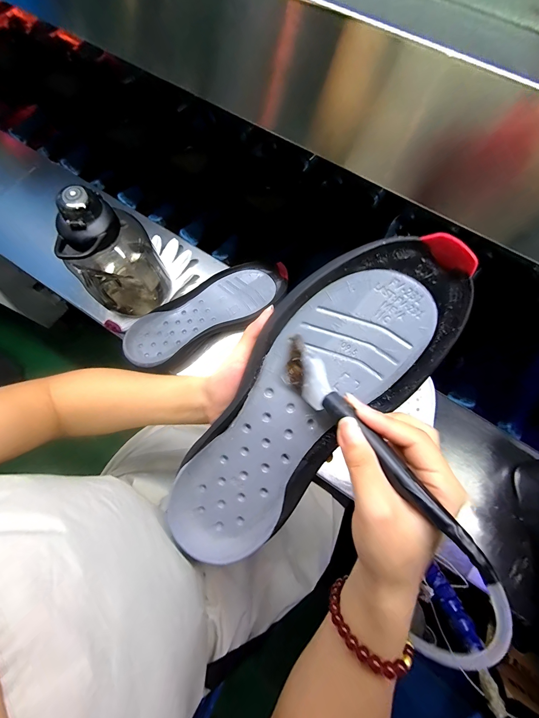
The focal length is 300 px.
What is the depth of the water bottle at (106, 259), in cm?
48.2
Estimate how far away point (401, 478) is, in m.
0.185
